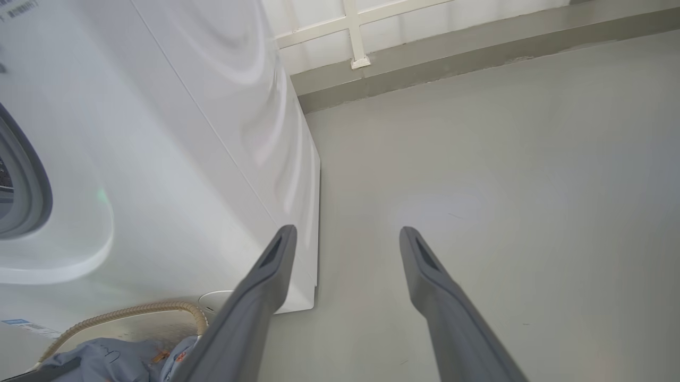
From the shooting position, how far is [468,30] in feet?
3.10

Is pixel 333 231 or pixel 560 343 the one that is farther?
pixel 333 231

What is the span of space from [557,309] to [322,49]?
97.3cm

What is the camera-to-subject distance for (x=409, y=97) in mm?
853

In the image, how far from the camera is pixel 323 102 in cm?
91.6

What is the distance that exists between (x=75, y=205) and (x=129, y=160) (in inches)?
4.92

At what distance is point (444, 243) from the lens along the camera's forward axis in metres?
0.45

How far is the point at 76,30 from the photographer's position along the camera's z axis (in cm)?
13.9

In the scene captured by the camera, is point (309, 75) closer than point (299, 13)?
No

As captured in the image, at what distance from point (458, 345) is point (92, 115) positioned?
245 mm

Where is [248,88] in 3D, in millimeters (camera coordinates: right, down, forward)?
(-115, -130, 330)

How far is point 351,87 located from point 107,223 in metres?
0.79

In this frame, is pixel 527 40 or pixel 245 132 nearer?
pixel 245 132

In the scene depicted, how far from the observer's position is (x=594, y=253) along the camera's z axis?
14.76 inches

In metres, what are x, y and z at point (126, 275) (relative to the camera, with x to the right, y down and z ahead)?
(-0.262, 0.103, 0.316)

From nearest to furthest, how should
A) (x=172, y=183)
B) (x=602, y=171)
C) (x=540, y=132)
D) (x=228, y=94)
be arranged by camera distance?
(x=172, y=183)
(x=228, y=94)
(x=602, y=171)
(x=540, y=132)

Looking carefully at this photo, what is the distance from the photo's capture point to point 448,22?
3.138 feet

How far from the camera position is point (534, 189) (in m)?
0.48

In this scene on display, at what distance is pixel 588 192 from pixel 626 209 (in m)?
0.06

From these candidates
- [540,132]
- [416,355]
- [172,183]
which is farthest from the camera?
[540,132]

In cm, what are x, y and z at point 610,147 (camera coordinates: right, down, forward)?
(54.3, -8.9, 50.1)

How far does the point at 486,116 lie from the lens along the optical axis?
677 mm

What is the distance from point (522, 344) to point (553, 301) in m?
0.08
